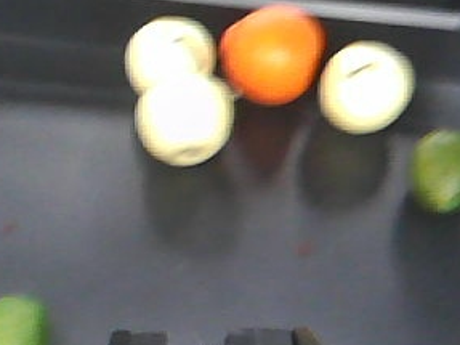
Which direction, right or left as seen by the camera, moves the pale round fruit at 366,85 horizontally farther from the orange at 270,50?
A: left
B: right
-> B
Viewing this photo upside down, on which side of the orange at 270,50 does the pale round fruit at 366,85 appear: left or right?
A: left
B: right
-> A
